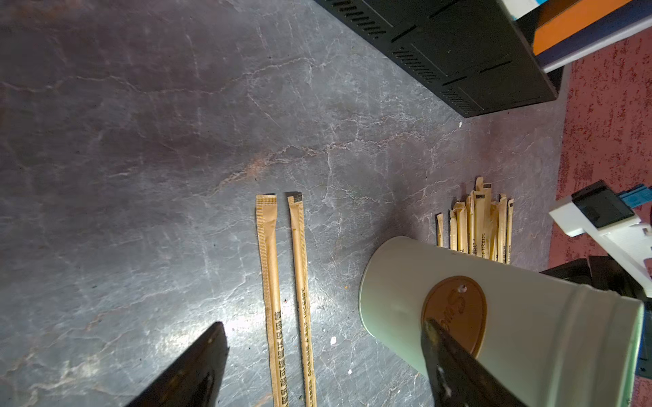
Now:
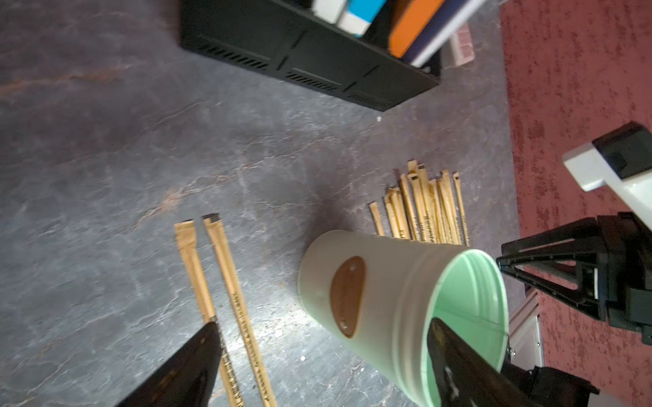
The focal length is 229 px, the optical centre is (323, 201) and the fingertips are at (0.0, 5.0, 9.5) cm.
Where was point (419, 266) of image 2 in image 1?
[577, 310]
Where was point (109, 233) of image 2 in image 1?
[188, 191]
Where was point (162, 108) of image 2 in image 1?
[268, 53]
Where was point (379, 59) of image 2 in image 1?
[518, 53]
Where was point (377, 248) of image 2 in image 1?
[489, 272]
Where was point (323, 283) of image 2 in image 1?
[407, 297]
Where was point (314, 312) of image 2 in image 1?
[381, 326]
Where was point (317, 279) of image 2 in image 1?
[393, 290]
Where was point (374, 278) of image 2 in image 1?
[495, 309]
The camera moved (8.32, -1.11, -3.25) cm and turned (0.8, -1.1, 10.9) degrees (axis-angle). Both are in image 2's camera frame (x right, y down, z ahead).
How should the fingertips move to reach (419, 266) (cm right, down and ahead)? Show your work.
In image 1: (577, 310)
Lens distortion: small
Without the rotation = (577, 310) rotated by (-0.8, 1.1, -10.9) degrees = (605, 264)
Parallax in x = 605 - 419 = 186 px
Pixels from centre = 605 - 323 = 282 px
Depth = (focal length * move right - pixels from centre * move ahead) / parallax = (229 * 8.32 - 282 * (-3.25)) / 186 = (1905.28 - (-916.5)) / 186 = 2821.78 / 186 = 15.2 cm
Right of the camera: about 6.4 cm
Down from the camera: about 4.0 cm
From the fingertips = (right, down, depth) - fingertips = (6.4, 4.0, 15.2) - (0.0, 5.0, 9.5) = (6.4, -1.0, 5.7) cm
Is that point where the fingertips would close? no
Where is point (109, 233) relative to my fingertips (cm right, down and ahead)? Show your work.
In image 1: (188, 191)
Lens distortion: small
Without the rotation = (188, 191) rotated by (-0.8, 1.1, -10.9) degrees = (195, 219)
Parallax in x = 195 - 109 = 86 px
Pixels from centre = 195 - 323 = -128 px
Depth = (focal length * move right - pixels from centre * move ahead) / parallax = (229 * 8.32 - (-128) * (-3.25)) / 86 = (1905.28 - 416) / 86 = 1489.28 / 86 = 17.3 cm
Right of the camera = (x - centre x) * depth / focal length = (109 - 323) * 17.3 / 229 = -16.2 cm
Down from the camera = (y - centre y) * depth / focal length = (233 - 201) * 17.3 / 229 = 2.4 cm
From the fingertips = (right, down, depth) - fingertips = (-16.2, 2.4, 17.3) - (0.0, 5.0, 9.5) = (-16.2, -2.6, 7.8) cm
Is that point where the fingertips would close? no
